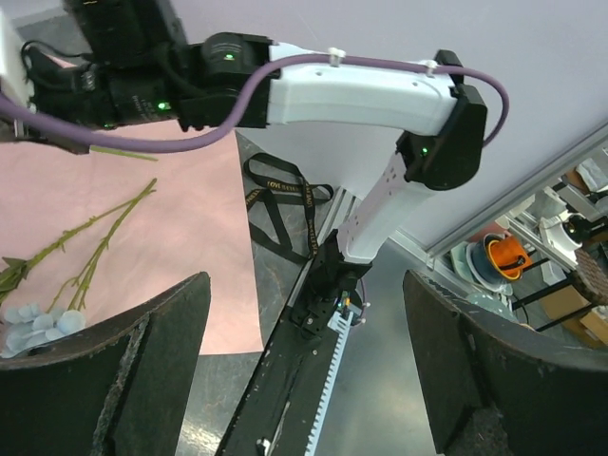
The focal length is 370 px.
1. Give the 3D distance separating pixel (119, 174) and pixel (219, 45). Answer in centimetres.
40.6
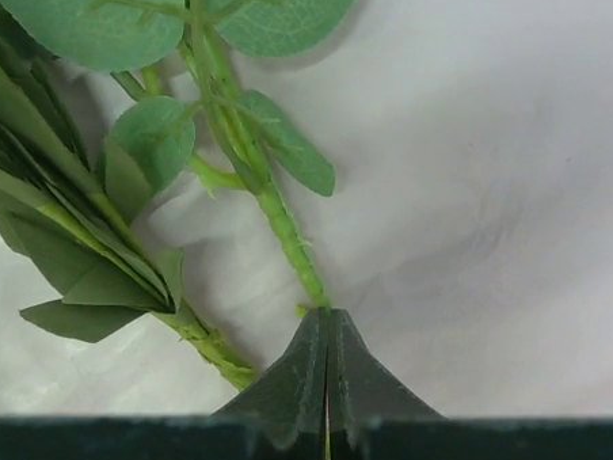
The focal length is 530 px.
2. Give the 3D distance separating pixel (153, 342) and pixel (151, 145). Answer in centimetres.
5.7
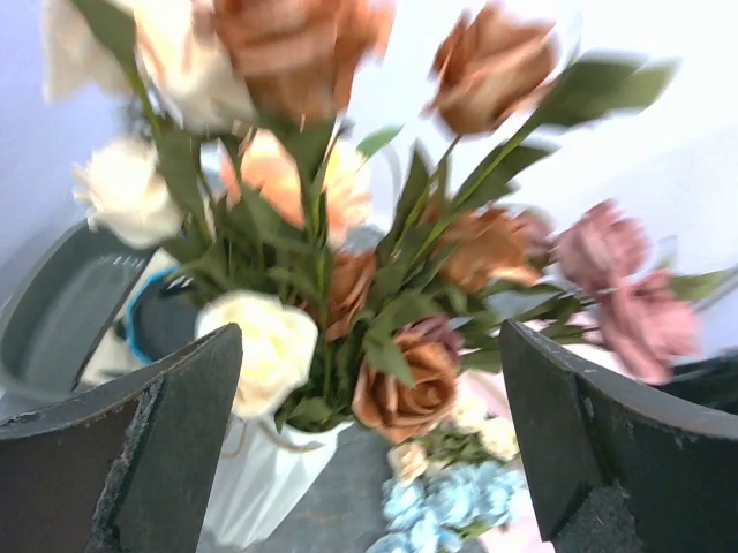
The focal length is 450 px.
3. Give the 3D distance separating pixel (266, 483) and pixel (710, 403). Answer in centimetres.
36.3
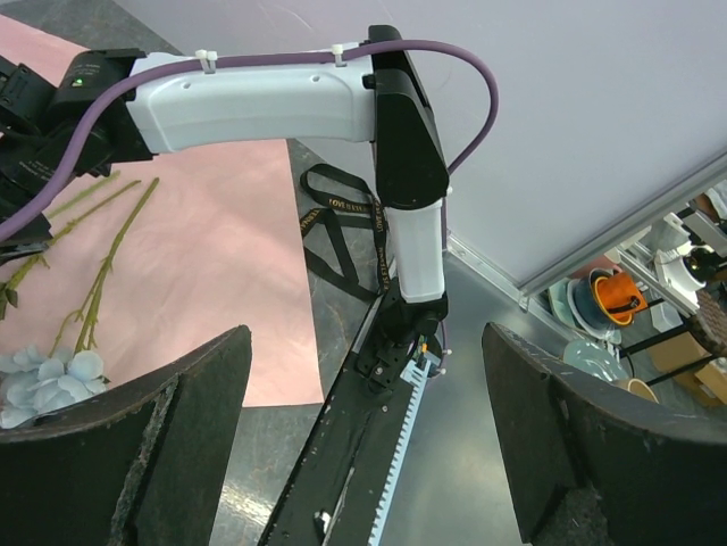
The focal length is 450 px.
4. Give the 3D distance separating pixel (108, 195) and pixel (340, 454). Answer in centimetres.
45.0
